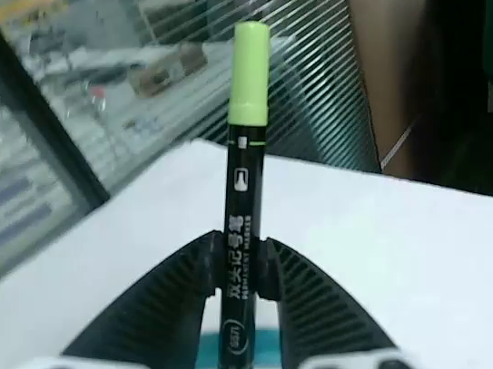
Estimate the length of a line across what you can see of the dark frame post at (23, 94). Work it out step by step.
Real size ≈ 5.1 cm
Edges: (6, 105), (36, 86)
Size in pixels = √((36 - 6)² + (105 - 86)²) = 36 px
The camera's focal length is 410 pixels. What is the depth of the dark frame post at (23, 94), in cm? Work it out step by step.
Depth = focal length · real size / size in pixels = 410 · 5.1 / 36 = 58.1 cm
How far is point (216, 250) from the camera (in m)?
0.126
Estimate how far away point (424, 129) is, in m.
1.572
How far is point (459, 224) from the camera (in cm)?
40.2
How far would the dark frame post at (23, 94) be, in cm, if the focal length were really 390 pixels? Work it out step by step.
Depth = focal length · real size / size in pixels = 390 · 5.1 / 36 = 55.2 cm
